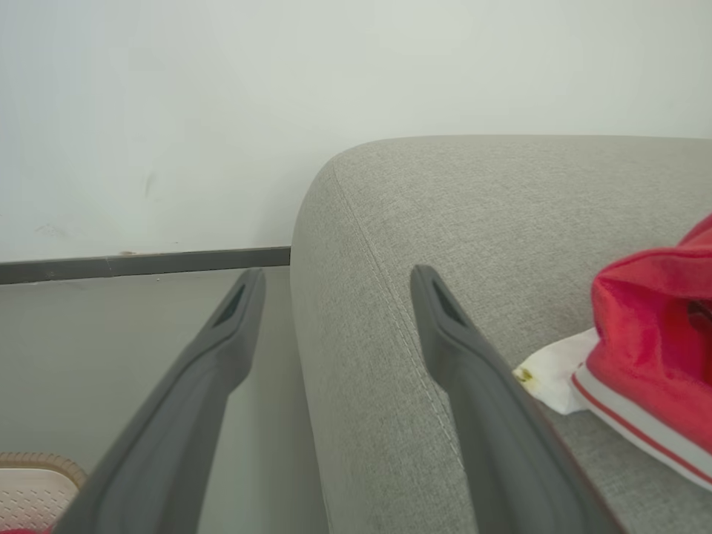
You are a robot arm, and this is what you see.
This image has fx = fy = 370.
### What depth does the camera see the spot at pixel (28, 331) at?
About 57.1cm.

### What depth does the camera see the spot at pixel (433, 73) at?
About 62.1cm.

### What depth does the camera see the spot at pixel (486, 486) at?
About 6.6cm.

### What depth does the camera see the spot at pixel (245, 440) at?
About 50.1cm.

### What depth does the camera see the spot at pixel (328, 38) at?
About 55.1cm.

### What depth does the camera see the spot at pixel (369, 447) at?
About 22.8cm.

